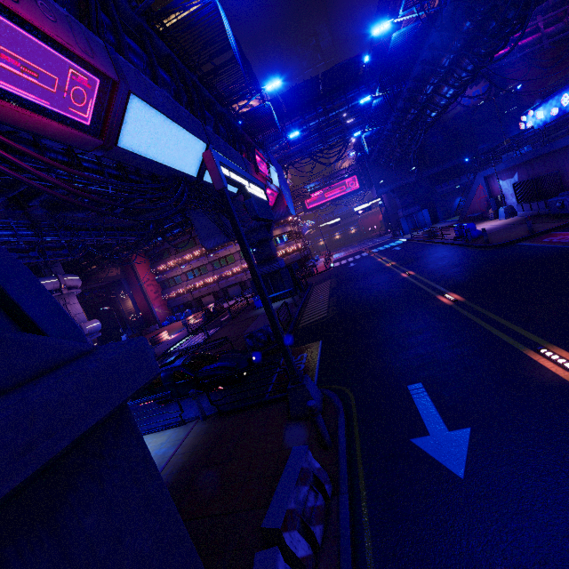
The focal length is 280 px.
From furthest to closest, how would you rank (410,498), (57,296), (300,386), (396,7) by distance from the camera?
1. (396,7)
2. (57,296)
3. (300,386)
4. (410,498)

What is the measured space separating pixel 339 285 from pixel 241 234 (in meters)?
18.5

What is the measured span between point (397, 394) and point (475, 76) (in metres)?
21.4

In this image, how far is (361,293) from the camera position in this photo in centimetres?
1898

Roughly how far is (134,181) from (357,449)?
14.6 meters

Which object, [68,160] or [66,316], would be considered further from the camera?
[68,160]

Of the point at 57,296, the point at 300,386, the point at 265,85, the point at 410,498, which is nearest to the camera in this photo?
the point at 410,498

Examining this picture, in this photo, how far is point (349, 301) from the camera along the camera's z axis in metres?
18.1

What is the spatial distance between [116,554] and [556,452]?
602 centimetres

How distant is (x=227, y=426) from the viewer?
27.9ft

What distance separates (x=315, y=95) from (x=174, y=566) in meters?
37.2

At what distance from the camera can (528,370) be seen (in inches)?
252

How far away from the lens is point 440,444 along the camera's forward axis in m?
5.38

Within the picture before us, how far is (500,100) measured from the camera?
126 ft

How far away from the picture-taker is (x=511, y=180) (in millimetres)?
24031

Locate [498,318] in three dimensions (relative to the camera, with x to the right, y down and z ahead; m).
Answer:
(6.85, 1.10, 9.11)

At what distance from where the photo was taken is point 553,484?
4.04 meters

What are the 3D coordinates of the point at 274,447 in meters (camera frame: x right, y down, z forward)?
(-0.24, 3.87, 6.75)

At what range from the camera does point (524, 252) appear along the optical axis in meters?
14.7

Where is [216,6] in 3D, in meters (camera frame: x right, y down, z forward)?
(-2.24, -9.14, 9.36)

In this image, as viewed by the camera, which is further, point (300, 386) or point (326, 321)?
point (326, 321)

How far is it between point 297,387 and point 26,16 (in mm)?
8984

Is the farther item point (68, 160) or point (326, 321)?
point (326, 321)
